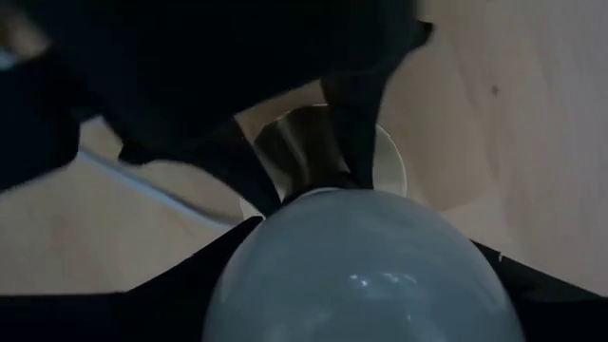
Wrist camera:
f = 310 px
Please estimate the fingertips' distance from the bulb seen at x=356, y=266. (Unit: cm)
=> 5.2 cm
